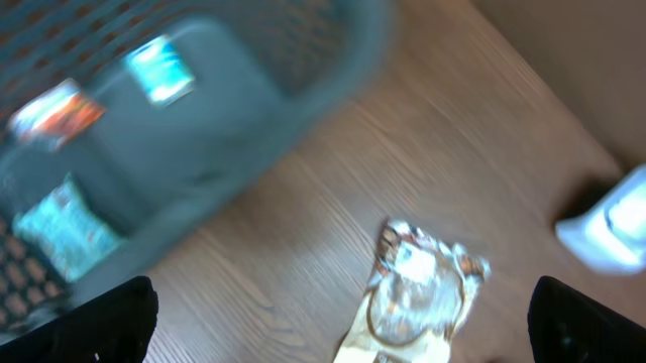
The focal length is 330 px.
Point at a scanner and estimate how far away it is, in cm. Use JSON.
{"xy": [611, 222], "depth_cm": 42.8}
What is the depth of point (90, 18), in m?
0.339
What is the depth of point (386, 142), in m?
0.484
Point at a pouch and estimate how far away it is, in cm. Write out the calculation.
Position in the image: (416, 292)
Opposite edges: (366, 291), (461, 325)
Size in the image = sqrt((461 - 366)**2 + (325 - 291)**2) = 101 px
Actual size ~ 14.5 cm
Distance = focal length * actual size / size in the image = 330 * 14.5 / 101 = 47.4 cm
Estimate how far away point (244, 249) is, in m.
0.447
